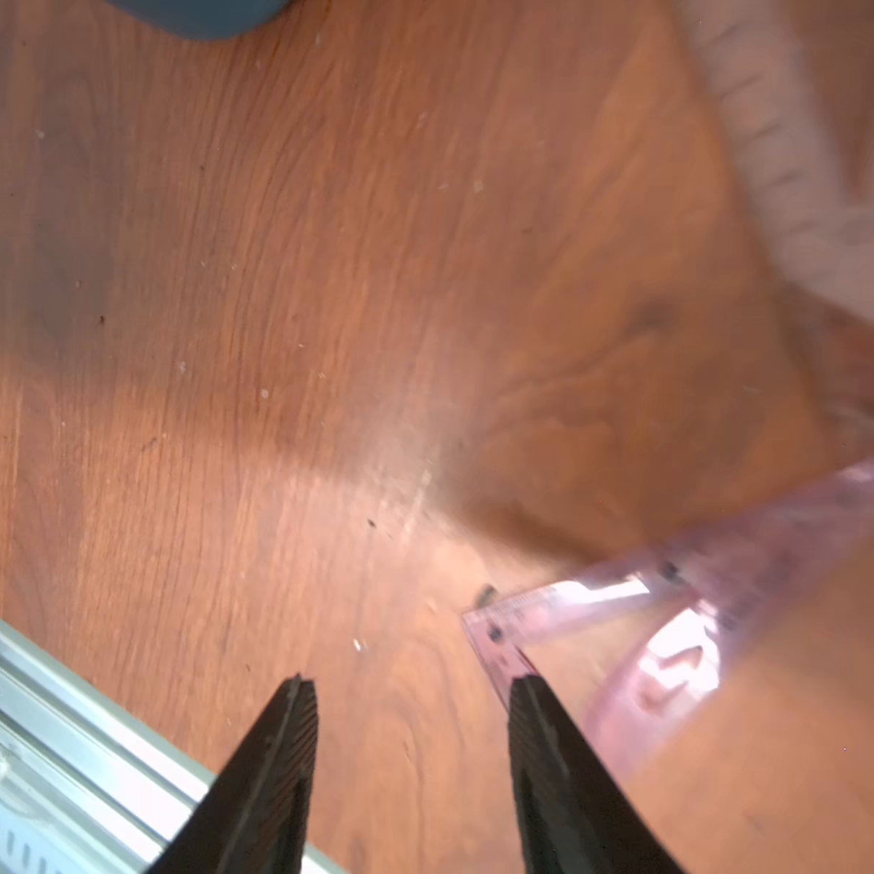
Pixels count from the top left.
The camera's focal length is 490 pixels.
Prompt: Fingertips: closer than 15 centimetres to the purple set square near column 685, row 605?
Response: yes

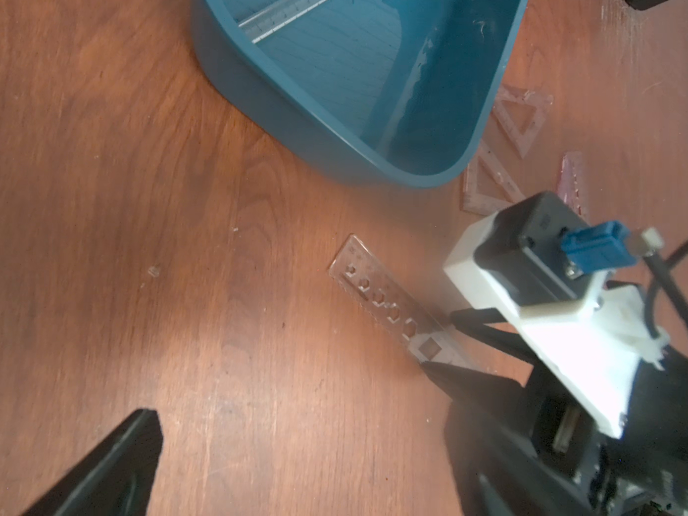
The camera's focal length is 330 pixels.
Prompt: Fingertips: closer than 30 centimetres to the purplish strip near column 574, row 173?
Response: no

